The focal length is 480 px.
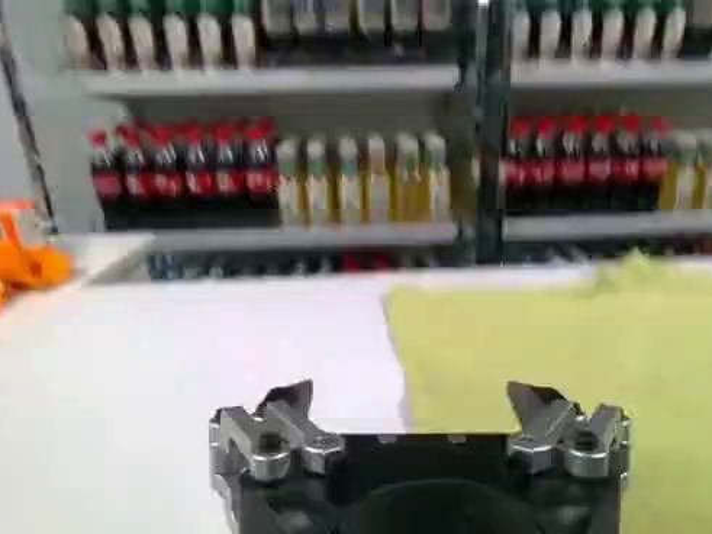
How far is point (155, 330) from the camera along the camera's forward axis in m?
0.516

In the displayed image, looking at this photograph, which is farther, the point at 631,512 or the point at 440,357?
the point at 440,357

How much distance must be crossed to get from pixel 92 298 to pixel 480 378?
0.480 m

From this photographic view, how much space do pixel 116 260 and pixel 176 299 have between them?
0.784 ft

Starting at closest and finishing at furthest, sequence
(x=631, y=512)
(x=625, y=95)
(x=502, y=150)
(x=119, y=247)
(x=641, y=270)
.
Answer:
(x=631, y=512) < (x=641, y=270) < (x=119, y=247) < (x=502, y=150) < (x=625, y=95)

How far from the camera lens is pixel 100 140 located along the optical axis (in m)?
1.128

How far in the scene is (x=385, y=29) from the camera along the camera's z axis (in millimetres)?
1092

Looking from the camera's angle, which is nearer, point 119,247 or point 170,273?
point 119,247

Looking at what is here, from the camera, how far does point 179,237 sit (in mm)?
1152

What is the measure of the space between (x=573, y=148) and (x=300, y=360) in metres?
0.945

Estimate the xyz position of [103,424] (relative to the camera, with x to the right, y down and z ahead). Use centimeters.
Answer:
(-19.2, 12.0, 37.3)

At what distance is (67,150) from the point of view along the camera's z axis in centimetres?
146.7

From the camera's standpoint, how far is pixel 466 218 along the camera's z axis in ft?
3.653

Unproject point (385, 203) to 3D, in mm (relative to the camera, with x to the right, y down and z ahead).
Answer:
(72, -153, 1167)

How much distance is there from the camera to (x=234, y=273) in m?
1.272

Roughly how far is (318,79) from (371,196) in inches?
11.44

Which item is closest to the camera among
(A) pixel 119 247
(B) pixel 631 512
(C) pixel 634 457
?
(B) pixel 631 512

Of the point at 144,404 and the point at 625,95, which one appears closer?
the point at 144,404

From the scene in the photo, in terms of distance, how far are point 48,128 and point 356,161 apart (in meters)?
0.986

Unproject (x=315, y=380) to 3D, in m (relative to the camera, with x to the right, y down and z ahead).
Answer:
(-0.034, 0.098, 0.412)

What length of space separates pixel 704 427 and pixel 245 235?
99.4cm

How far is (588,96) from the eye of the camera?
4.462 feet

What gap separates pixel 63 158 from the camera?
1.471m
